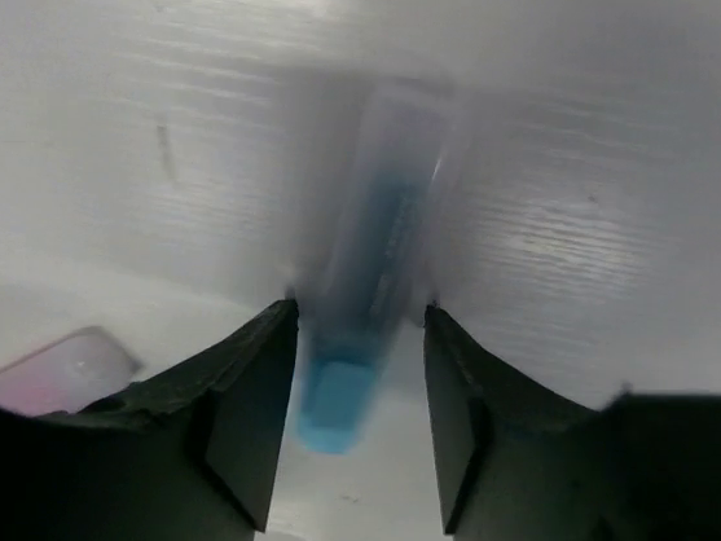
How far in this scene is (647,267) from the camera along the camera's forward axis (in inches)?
5.36

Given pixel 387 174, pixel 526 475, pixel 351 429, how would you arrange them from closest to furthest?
1. pixel 526 475
2. pixel 387 174
3. pixel 351 429

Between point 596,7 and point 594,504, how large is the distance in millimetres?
100

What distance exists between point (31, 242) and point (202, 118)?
68mm

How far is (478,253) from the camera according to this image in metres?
0.138

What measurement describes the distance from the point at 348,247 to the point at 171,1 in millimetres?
71

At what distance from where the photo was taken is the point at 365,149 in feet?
0.409

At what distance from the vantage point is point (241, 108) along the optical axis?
0.122 meters

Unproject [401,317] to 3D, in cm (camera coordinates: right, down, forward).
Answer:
(1.2, 1.4, 15.3)

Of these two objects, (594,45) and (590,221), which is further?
(590,221)

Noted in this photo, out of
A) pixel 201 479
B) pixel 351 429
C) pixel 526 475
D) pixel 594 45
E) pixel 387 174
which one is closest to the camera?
pixel 526 475

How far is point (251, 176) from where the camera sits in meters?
0.131

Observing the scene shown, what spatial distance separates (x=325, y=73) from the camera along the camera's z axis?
0.115 meters

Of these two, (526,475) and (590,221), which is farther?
(590,221)

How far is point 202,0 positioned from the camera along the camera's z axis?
10.9 cm

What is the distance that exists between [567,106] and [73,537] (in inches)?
4.64

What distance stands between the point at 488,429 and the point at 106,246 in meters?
0.123

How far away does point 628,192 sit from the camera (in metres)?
0.125

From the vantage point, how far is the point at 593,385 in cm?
16.2

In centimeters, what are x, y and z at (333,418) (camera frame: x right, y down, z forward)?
(-0.8, 4.2, 14.7)

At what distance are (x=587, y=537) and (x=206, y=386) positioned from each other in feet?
0.201

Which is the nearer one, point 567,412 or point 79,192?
point 567,412

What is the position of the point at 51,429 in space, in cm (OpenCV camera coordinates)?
(-2.5, 1.3, 4.3)
